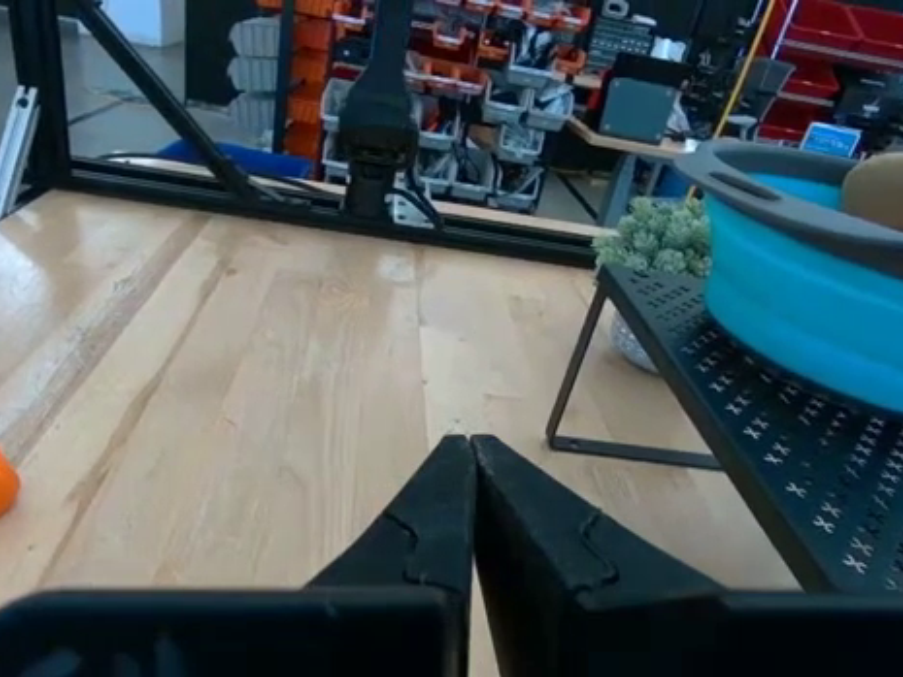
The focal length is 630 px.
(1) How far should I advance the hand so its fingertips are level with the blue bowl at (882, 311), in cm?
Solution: Approximately 12.4 centimetres.
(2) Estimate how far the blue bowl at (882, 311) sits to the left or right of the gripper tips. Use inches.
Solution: Right by 6.5 inches.
